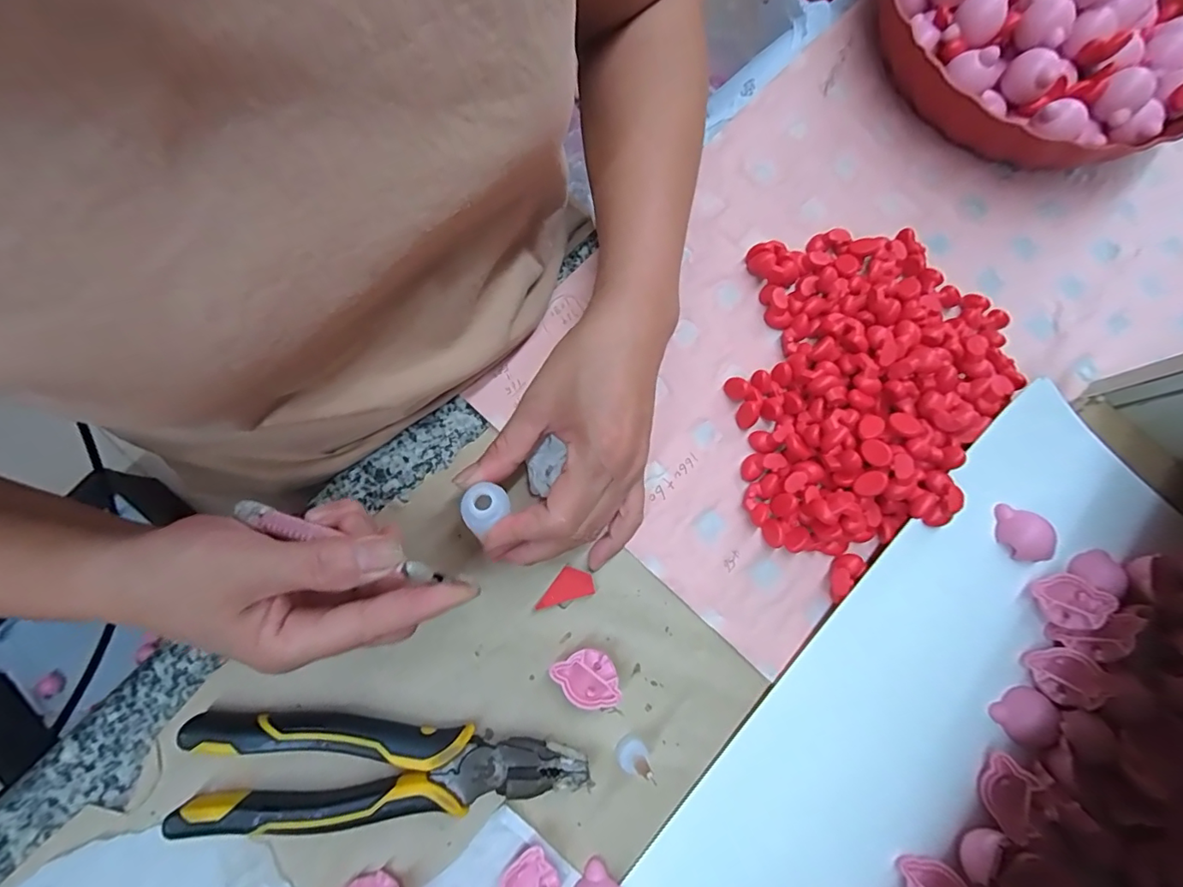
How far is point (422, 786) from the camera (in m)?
0.242
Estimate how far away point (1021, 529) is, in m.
0.285
